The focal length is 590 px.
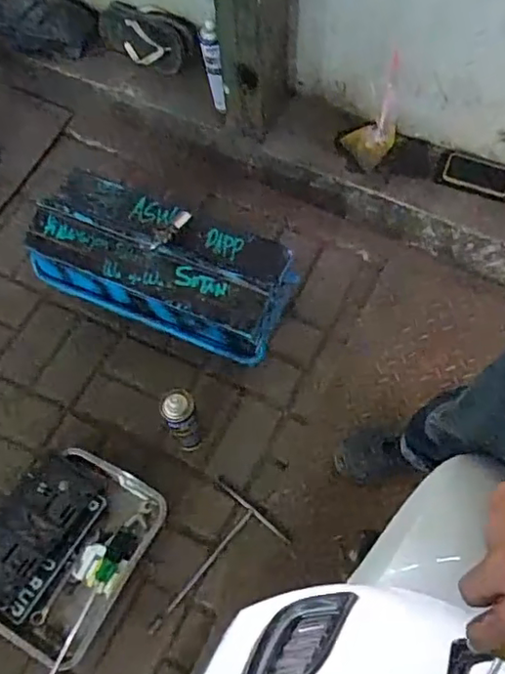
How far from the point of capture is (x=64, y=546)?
3.843ft

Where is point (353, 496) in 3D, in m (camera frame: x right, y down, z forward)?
(0.207, 0.329, 1.203)

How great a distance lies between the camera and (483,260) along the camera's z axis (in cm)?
135.2

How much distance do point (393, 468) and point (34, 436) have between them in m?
0.742

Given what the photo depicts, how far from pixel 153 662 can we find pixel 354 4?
132.0 cm

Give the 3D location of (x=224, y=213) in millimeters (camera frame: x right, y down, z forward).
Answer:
(-70, -308, 1494)

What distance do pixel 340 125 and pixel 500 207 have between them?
438 millimetres

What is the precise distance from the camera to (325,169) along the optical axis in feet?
4.631

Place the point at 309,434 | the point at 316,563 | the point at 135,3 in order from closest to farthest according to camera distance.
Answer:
the point at 316,563 → the point at 309,434 → the point at 135,3

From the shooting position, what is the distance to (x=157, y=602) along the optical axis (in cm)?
112.9

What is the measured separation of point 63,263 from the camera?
126.9cm

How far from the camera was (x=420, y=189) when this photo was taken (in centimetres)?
136.6

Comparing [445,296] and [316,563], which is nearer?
[316,563]

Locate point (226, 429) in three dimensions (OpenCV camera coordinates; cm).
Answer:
(-5.7, 20.1, 127.9)

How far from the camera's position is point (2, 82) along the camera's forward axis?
1600 mm

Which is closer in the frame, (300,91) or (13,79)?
(300,91)

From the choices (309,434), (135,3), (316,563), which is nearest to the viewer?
(316,563)

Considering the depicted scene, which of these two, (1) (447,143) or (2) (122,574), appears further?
(1) (447,143)

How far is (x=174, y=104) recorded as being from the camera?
4.956 ft

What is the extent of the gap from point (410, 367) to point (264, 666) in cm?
98.2

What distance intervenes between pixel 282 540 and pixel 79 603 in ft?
1.334

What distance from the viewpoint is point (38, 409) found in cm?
128.0

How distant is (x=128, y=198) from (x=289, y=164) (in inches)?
17.38
